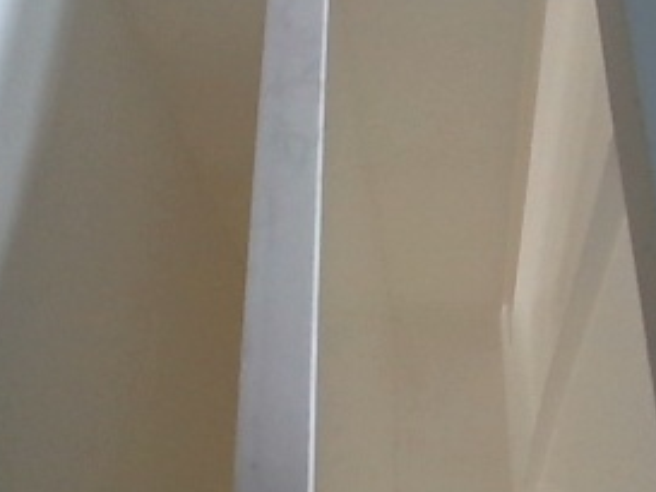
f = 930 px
Tell me the distance from the camera to the drawer seen at (279, 349). (in inches) Round it. Number only.
6
What's the range from the camera to the spot at (54, 70)? (in inches) Round it. Number only.
8
With the spot at (315, 3) as zero, what's the depth of the spot at (561, 378)? (in inches) Round it. Number only.
5
